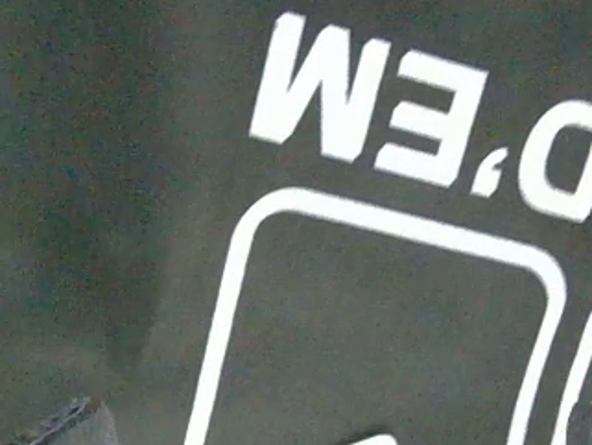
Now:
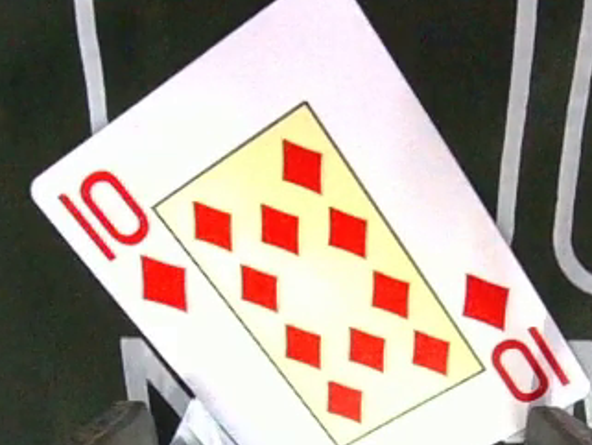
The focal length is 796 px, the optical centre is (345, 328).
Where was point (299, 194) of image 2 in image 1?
out of view
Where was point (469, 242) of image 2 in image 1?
out of view
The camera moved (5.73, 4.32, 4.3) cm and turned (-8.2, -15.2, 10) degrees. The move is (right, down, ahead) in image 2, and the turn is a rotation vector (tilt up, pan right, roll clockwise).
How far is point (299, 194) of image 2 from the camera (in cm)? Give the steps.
In image 1: out of view, so can't triangulate
Estimated depth: about 13.5 cm
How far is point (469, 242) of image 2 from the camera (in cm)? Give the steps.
In image 1: out of view, so can't triangulate
Estimated depth: about 13.7 cm
